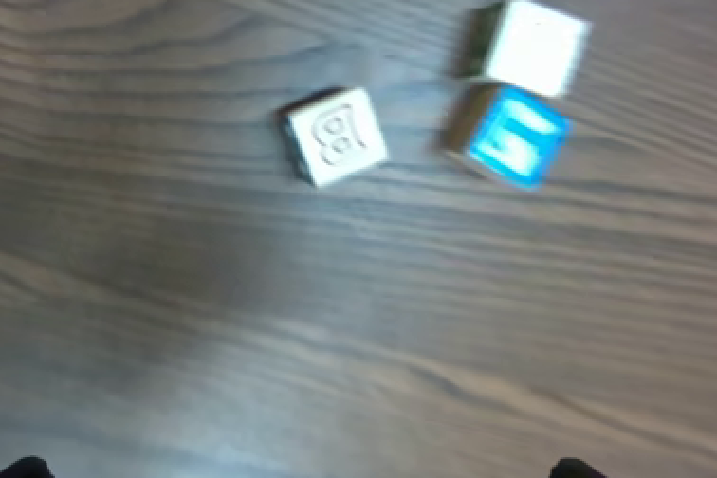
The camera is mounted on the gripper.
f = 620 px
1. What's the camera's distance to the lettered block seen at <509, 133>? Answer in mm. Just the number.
236
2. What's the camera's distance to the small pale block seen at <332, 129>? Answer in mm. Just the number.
230
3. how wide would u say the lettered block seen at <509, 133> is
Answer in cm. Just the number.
3.8
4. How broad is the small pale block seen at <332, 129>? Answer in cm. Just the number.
3.1
